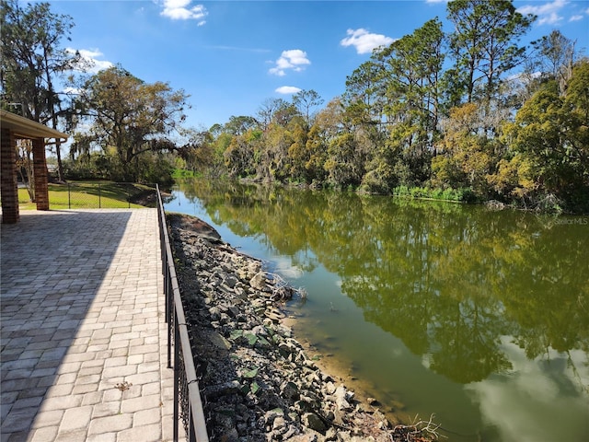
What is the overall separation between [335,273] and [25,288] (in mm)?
8824

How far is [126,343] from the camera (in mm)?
4672

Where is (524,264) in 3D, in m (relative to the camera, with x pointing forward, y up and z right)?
(13.90, -1.66, 8.70)

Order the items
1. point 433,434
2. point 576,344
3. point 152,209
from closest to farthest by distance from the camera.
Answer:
point 433,434 < point 576,344 < point 152,209

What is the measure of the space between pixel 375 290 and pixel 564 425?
19.5 feet

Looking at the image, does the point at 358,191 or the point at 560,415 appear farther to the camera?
the point at 358,191

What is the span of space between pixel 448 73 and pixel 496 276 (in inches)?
1148

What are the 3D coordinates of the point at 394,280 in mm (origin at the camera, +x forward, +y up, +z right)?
(12188, -1972, 3318)

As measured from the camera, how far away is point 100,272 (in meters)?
7.47

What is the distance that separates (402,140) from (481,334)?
3152cm

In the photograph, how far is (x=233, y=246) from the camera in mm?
16438

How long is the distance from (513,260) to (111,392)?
15055 millimetres

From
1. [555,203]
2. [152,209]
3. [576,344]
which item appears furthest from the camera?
[555,203]

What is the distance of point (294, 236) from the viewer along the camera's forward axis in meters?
19.0

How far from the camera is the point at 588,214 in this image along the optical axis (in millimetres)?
24281

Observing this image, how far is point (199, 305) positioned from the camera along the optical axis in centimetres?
720

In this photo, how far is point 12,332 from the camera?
482 cm

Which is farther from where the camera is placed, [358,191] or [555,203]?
[358,191]

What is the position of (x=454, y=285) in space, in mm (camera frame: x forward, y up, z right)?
(11609, -2054, 5054)

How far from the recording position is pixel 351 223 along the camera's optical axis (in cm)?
2273

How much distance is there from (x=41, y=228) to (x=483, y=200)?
31.0 meters

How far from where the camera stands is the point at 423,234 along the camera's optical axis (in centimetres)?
1938

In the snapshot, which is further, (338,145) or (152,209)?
(338,145)
